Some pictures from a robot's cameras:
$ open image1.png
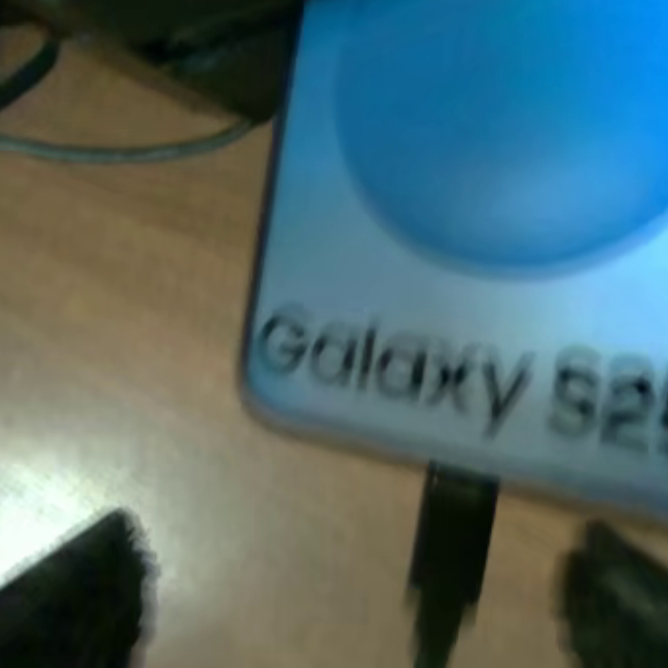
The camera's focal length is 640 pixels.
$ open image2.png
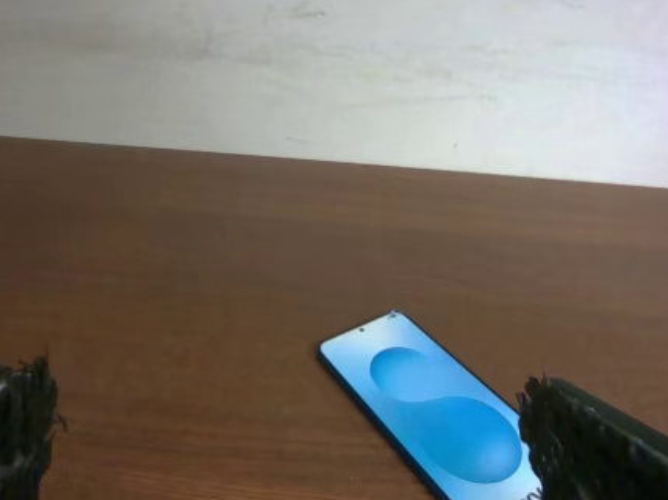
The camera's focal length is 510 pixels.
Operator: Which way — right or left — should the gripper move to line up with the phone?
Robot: Right
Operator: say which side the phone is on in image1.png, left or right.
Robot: Right
